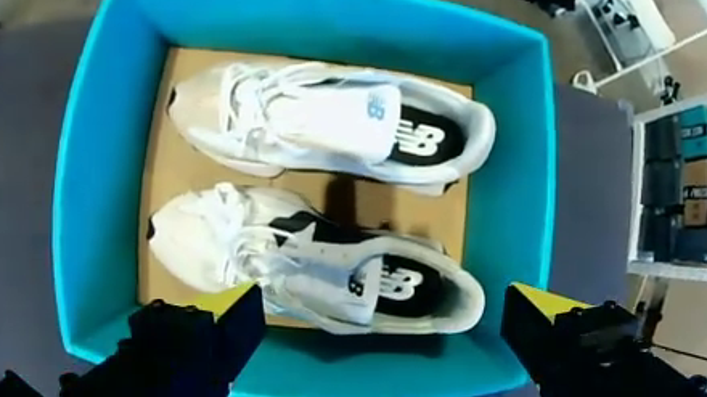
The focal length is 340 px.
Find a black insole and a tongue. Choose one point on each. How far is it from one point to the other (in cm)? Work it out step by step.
Black insole: pixel (429, 139), depth ≈ 31.5 cm
Tongue: pixel (343, 119), depth ≈ 24.6 cm
Offset across the image ≈ 7.3 cm
Depth offset = 31.5 - 24.6 = 6.9 cm
Straight-line distance = √(offset across the image² + depth offset²) = √(7.3² + 6.9²) = 10.0 cm
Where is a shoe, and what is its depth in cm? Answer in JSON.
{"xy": [336, 277], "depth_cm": 22.8}
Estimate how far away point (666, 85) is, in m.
1.63
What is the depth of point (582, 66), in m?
1.44
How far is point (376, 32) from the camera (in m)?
0.28
